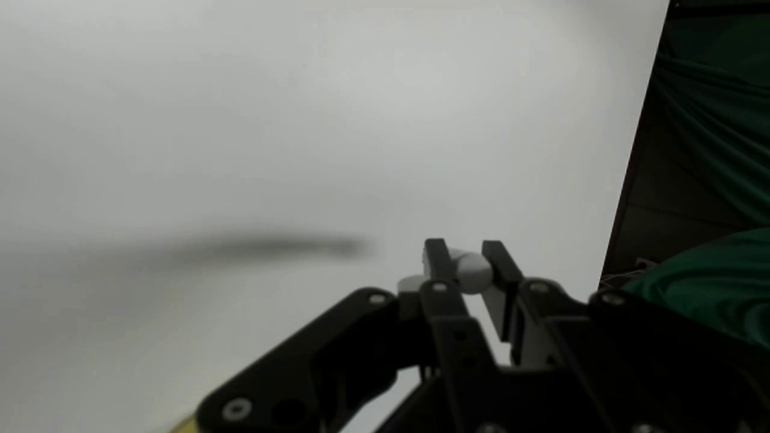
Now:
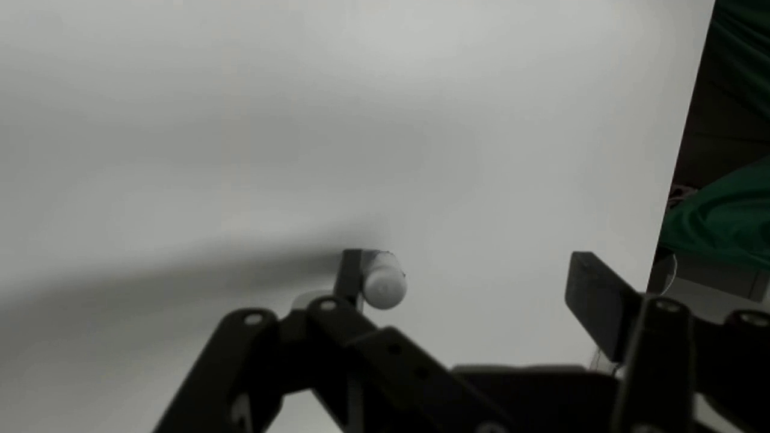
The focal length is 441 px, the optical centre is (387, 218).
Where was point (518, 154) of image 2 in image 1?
[422, 138]
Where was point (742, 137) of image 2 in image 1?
[703, 218]
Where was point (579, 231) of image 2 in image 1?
hidden
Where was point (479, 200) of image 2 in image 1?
[372, 175]
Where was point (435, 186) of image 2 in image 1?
[314, 142]
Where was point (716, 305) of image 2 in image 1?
hidden
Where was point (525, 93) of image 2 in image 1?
[432, 74]
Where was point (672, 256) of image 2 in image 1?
hidden
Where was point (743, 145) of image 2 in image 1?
[704, 226]
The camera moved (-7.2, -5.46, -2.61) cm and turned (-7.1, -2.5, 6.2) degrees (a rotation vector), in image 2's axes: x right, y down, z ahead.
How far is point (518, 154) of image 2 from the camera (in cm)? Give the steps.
Match in image 1: (422, 138)
Lens distortion: small
Corrected for the turn = (422, 138) rotated by (7.1, 2.5, -6.2) degrees = (431, 75)
Shift in x = 431 - 518 = -87 px
Pixels from centre = 431 - 387 = 44 px
Depth = (focal length * move right - pixels from centre * move ahead) / shift = (441 * (-7.2) - 44 * (-2.61)) / (-87) = (-3175.2 - (-114.84)) / (-87) = -3060.36 / (-87) = 35.2 cm
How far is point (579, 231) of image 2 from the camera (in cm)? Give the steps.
Match in image 1: hidden, so can't triangulate
Depth ≈ 47.8 cm
